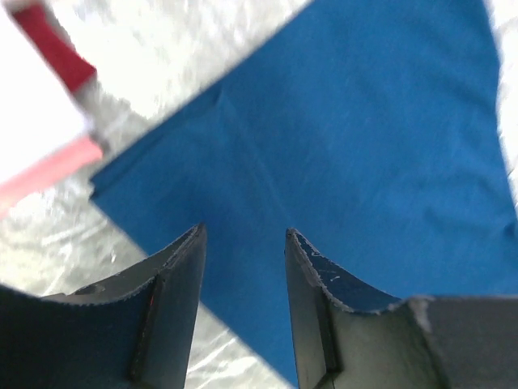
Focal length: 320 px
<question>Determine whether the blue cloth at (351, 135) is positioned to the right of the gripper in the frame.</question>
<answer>Yes.</answer>
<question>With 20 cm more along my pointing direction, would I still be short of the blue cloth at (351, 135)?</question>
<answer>No.</answer>
